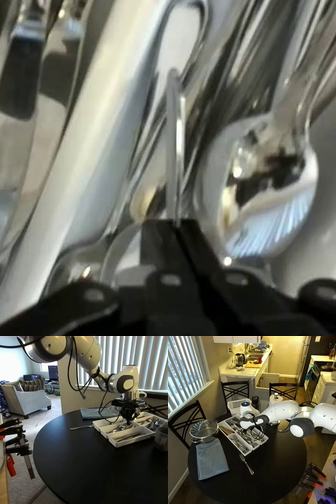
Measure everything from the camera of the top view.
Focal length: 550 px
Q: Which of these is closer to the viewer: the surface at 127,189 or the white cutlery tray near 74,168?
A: the white cutlery tray near 74,168
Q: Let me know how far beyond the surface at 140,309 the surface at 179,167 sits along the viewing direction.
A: 0.073 meters
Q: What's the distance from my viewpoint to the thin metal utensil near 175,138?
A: 0.194 meters
